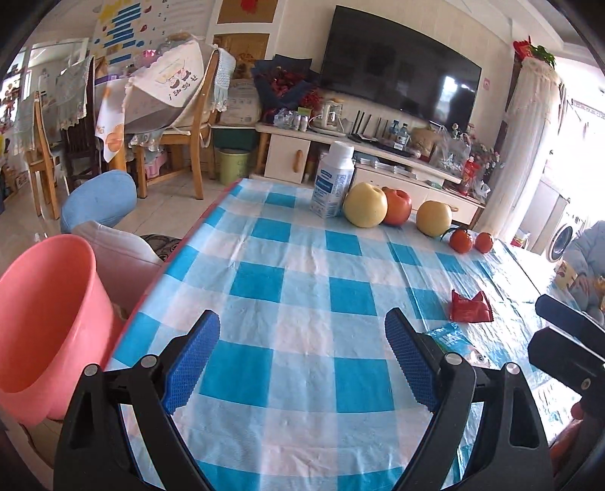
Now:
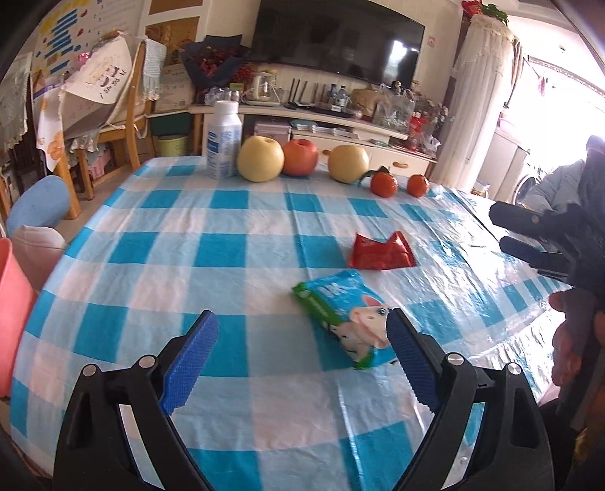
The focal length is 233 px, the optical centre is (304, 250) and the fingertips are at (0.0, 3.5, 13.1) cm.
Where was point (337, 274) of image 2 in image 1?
[443, 325]
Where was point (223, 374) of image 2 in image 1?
[375, 409]
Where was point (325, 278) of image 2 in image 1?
[438, 329]
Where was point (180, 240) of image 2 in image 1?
[311, 281]
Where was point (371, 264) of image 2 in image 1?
[464, 318]
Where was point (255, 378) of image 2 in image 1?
[400, 411]
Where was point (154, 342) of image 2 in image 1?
[311, 385]
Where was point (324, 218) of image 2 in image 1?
[424, 272]
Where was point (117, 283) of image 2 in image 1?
[249, 320]
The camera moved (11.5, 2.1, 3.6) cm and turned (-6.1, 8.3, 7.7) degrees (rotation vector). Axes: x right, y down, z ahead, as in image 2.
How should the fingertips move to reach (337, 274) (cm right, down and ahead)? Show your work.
Same point in image 1: (443, 325)
Lens distortion: too large to triangulate
Depth ≈ 23.8 cm
Right of the camera = (x - centre x) * depth / focal length = (337 - 304) * 23.8 / 233 = 3.4 cm
Down from the camera = (y - centre y) * depth / focal length = (274 - 250) * 23.8 / 233 = 2.5 cm
From the fingertips = (right, down, depth) - fingertips = (3.4, 2.5, 23.8) - (0.0, 3.5, 13.1) = (3.4, -1.0, 10.7) cm
Between the fingers? no
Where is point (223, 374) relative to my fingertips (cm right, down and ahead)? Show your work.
Same point in image 1: (375, 409)
Lens distortion: too large to triangulate
Depth ≈ 14.7 cm
Right of the camera ≈ -5.9 cm
Down from the camera ≈ 9.2 cm
From the fingertips = (right, down, depth) - fingertips = (-5.9, 9.2, 14.7) - (0.0, 3.5, 13.1) = (-5.9, 5.7, 1.6) cm
Between the fingers? no
